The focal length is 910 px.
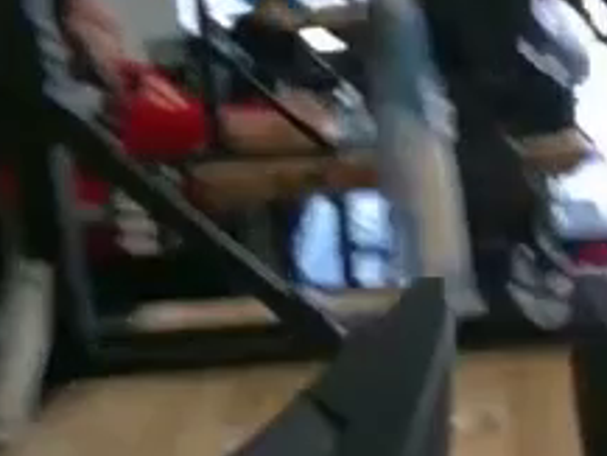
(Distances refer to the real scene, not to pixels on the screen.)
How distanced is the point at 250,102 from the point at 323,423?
1975 mm

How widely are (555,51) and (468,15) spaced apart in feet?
0.185

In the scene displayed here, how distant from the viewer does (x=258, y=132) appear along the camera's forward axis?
1.955 m

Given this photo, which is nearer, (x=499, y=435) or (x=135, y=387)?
(x=499, y=435)

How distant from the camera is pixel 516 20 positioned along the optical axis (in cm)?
32.3

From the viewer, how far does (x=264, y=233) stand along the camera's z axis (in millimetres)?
1828

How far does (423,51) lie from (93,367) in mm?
554

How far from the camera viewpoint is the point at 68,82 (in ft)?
2.523

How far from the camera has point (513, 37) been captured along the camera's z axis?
32.4cm

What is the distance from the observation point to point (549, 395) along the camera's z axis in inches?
25.53

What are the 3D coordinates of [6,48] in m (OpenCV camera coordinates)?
(-0.230, -0.143, 0.754)

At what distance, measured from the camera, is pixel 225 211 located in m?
1.827

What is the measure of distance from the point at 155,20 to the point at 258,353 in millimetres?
3063

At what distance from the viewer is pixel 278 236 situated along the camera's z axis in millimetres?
1819

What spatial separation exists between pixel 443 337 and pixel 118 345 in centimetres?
76.7

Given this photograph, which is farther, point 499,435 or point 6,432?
point 6,432

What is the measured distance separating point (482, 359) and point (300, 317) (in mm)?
157

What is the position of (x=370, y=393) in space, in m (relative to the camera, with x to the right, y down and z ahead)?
(0.006, 0.013, 0.075)

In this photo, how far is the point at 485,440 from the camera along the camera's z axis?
603mm

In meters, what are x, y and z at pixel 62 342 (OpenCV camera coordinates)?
(-0.195, 0.094, 0.803)
